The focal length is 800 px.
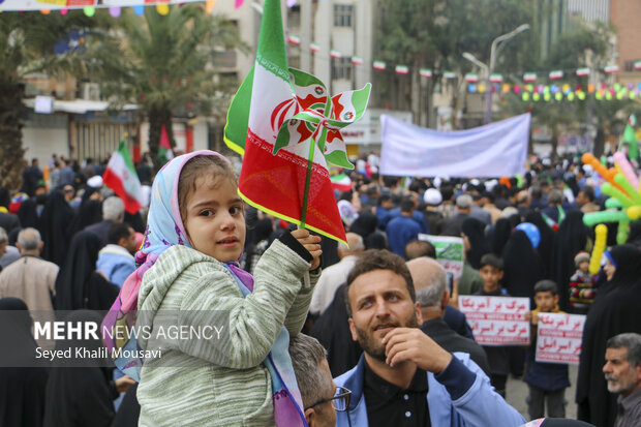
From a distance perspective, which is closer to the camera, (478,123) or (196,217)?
(196,217)

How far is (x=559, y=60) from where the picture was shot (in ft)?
168

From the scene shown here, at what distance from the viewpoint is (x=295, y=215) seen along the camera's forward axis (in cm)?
228

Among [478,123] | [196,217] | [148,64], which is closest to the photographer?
[196,217]

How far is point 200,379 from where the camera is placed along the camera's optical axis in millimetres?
2078

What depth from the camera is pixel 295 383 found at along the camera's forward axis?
2207 mm

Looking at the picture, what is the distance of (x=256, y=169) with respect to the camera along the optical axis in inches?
87.3

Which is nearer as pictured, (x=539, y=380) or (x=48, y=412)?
(x=48, y=412)

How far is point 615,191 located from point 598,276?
3.67 ft

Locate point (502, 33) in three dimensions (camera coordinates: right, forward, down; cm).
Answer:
(1086, 4731, -1070)

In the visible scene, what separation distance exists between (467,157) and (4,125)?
41.6 ft

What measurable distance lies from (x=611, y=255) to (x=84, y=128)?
1260 inches

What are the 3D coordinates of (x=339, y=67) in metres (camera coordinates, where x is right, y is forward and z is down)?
(1.09, 45.53, -8.35)

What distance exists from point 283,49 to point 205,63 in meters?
24.6

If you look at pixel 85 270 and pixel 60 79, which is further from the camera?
pixel 60 79

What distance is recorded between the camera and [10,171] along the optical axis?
1989 centimetres

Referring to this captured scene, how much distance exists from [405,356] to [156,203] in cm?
87

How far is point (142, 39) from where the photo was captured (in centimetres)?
2448

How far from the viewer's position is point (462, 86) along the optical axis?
5719 centimetres

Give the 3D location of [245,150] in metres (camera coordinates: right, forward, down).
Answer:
(-0.21, 2.23, -0.18)

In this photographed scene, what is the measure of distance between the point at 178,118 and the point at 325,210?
3397 cm

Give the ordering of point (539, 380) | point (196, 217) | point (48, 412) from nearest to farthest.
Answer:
point (196, 217)
point (48, 412)
point (539, 380)

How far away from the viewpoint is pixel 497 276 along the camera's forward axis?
7.23m
